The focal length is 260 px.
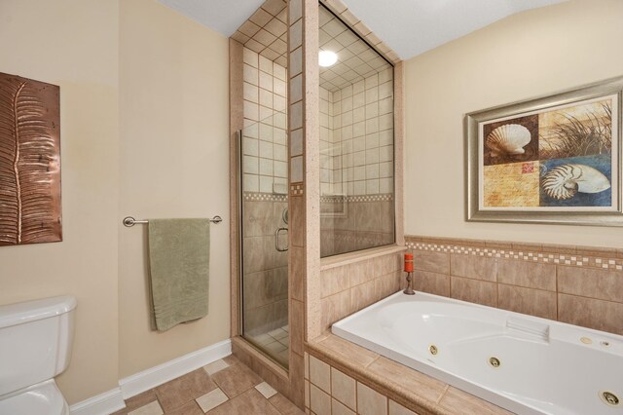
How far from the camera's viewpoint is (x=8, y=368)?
1037 mm

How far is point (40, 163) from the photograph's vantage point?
123 cm

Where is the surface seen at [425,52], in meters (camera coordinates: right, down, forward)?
(0.96, -1.30, 2.15)

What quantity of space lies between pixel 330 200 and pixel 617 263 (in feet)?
5.49

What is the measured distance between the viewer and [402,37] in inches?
78.9

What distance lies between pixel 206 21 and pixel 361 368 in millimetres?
2417

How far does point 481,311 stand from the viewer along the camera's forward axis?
1.70 m

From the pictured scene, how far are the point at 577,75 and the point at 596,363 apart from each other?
1.56 m

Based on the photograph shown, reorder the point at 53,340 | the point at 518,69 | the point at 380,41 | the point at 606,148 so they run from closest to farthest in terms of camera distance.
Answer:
the point at 53,340 → the point at 606,148 → the point at 518,69 → the point at 380,41

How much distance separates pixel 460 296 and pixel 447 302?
0.16 m

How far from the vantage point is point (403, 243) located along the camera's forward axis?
227 cm

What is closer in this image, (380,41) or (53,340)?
(53,340)

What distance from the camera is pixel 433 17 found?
5.86 feet

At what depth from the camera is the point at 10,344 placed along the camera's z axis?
1.05m

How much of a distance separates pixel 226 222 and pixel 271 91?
4.06 ft

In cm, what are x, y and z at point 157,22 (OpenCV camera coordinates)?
(-102, -123, 171)

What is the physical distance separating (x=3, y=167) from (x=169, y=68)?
3.49ft

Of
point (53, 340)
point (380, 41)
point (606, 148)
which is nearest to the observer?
point (53, 340)

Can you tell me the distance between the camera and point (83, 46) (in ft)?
4.42

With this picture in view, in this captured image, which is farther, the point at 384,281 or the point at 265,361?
the point at 384,281

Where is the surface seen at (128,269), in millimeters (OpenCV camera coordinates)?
(-1130, 383, 1591)

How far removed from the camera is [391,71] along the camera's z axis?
2344mm

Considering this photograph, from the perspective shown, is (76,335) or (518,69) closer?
(76,335)
